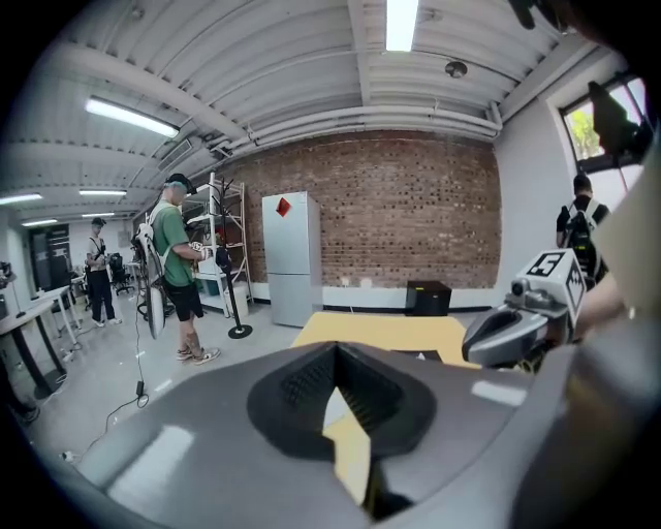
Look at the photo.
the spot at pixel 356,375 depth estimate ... 0.085 metres
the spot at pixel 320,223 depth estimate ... 2.091 metres
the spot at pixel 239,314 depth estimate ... 1.935 metres
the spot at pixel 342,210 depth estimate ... 2.008 metres
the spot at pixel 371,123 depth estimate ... 1.557 metres
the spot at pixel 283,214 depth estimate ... 1.528 metres
